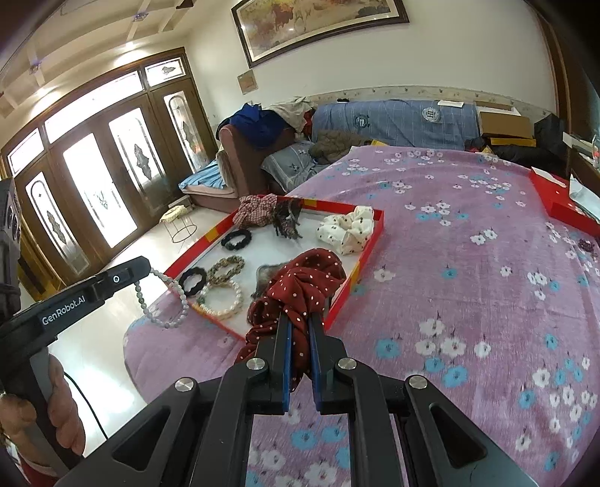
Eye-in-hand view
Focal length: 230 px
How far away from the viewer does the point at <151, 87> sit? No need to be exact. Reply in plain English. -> Roughly 2.19 m.
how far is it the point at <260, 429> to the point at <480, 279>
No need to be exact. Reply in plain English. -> roughly 0.30 m
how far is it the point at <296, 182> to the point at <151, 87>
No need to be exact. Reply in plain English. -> About 2.99 m.
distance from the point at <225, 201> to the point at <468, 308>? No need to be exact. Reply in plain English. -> 2.36 m or so.
